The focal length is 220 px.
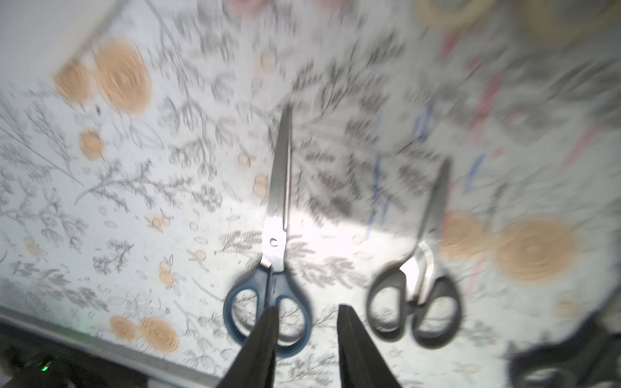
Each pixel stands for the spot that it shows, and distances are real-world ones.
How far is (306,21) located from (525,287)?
0.190m

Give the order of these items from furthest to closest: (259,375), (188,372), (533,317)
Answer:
(188,372) > (533,317) > (259,375)

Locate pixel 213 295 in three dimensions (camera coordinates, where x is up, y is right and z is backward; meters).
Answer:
(-0.076, -0.076, -0.177)

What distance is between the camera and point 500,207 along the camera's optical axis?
0.396 feet

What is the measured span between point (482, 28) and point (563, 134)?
6.3cm

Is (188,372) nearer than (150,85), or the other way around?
(150,85)

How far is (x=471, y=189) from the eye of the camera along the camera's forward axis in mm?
121

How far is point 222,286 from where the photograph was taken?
173 mm

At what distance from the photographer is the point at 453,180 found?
0.121m

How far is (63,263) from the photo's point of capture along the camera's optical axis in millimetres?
199

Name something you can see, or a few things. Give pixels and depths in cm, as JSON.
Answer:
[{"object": "blue-handled scissors", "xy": [276, 242], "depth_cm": 15.2}]

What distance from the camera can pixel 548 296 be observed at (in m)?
0.129

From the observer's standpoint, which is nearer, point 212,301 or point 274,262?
point 274,262

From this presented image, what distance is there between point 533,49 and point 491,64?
0.017 meters

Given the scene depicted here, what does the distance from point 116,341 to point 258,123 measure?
25.3cm

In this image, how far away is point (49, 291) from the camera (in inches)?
8.41

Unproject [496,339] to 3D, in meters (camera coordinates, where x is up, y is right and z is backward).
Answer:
(-0.089, 0.125, -0.143)

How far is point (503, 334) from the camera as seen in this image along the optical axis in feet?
0.462
